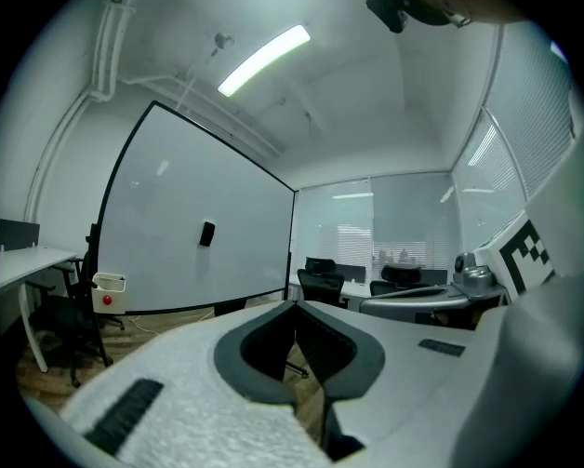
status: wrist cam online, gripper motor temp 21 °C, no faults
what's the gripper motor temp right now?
The gripper motor is at 21 °C.
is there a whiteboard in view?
Yes, a large whiteboard with a black frame stands on the left.
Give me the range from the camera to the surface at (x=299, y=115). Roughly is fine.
2.06 m.
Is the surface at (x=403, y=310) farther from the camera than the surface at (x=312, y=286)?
Nope.
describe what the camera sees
A fisheye view of an office with a large framed whiteboard, desks, black chairs and windows with blinds, with dark gripper jaws in the foreground.
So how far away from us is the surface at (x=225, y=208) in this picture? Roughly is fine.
0.68 m.
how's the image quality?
Strong fisheye distortion, slightly soft, greenish tint
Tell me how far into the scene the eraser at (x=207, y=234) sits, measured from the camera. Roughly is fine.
0.58 m.
